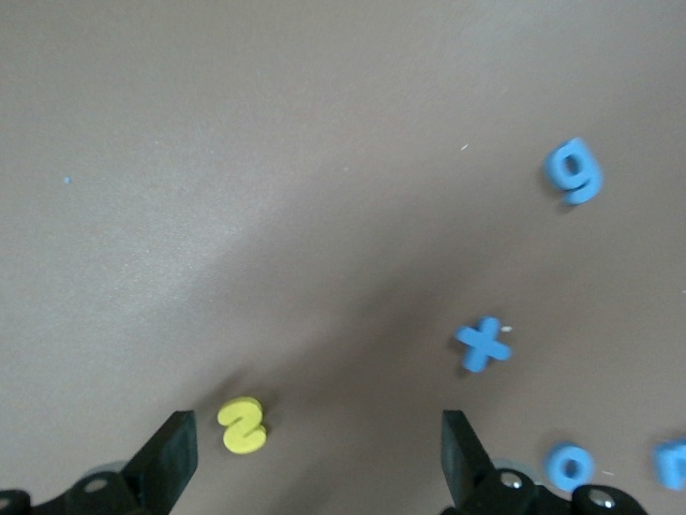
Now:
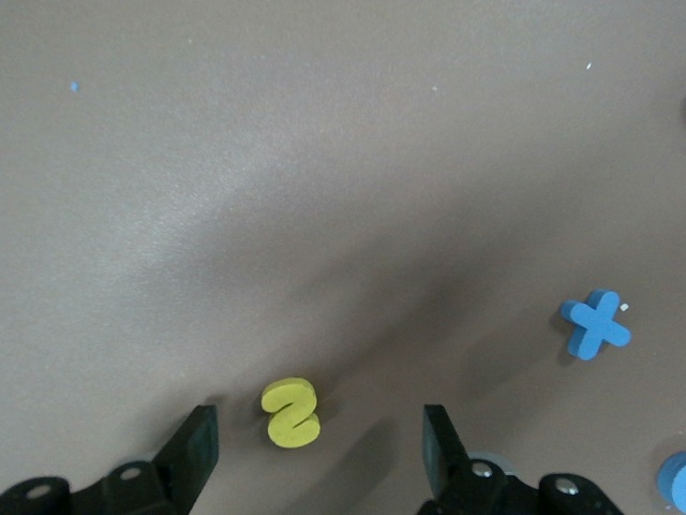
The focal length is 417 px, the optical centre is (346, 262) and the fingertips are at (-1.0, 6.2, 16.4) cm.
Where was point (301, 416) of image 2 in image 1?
[250, 427]
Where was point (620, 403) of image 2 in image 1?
[507, 406]
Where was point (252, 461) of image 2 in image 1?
[211, 465]
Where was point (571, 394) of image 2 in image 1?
[468, 400]
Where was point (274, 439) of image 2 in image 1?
[229, 446]
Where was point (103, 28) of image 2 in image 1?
[89, 136]
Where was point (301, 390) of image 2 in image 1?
[250, 406]
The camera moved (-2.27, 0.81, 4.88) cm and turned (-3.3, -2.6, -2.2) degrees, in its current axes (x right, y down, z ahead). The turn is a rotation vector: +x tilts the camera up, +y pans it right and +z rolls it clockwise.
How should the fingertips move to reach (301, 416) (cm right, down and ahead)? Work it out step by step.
Match in image 1: (250, 427)
Lens distortion: small
Corrected for the turn = (250, 427) rotated by (3.3, 2.6, 2.2) degrees = (266, 395)
Parallax in x = 266 − 301 = -35 px
Pixels from centre = 266 − 346 = -80 px
Depth = (focal length × move right − pixels from centre × move ahead) / parallax = (417 × (-2.27) − (-80) × 4.88) / (-35) = (-946.59 − (-390.4)) / (-35) = -556.19 / (-35) = 15.9 cm
Right of the camera = (x − centre x) × depth / focal length = (301 − 346) × 15.9 / 417 = -1.7 cm
Down from the camera = (y − centre y) × depth / focal length = (416 − 262) × 15.9 / 417 = 5.9 cm
From the fingertips = (right, down, depth) − fingertips = (-1.7, 5.9, 15.9) − (-1.0, 6.2, 16.4) = (-0.7, -0.3, -0.5) cm
Is that point where the fingertips would close? yes
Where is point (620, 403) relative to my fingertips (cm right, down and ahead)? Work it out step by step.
Match in image 1: (507, 406)
Lens distortion: small
Corrected for the turn = (507, 406) rotated by (3.3, 2.6, 2.2) degrees = (521, 388)
Parallax in x = 521 − 620 = -99 px
Pixels from centre = 521 − 346 = 175 px
Depth = (focal length × move right − pixels from centre × move ahead) / parallax = (417 × (-2.27) − 175 × 4.88) / (-99) = (-946.59 − 854) / (-99) = -1800.59 / (-99) = 18.2 cm
Right of the camera ≈ 12.1 cm
Down from the camera ≈ 6.3 cm
From the fingertips = (right, down, depth) − fingertips = (12.1, 6.3, 18.2) − (-1.0, 6.2, 16.4) = (13.1, 0.1, 1.8) cm
Is that point where the fingertips would close? no
